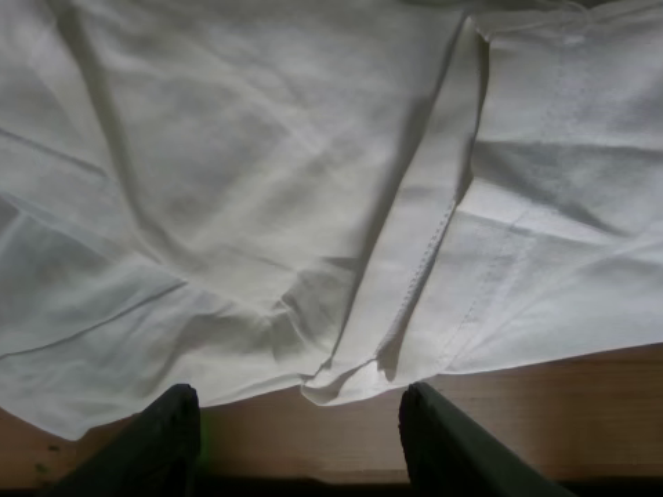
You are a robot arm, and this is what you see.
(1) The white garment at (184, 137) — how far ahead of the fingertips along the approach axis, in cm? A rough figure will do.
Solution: 7
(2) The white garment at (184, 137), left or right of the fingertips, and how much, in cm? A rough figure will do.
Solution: 4 left
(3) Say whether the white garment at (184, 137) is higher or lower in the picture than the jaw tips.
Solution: higher
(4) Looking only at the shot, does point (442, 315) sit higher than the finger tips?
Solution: yes
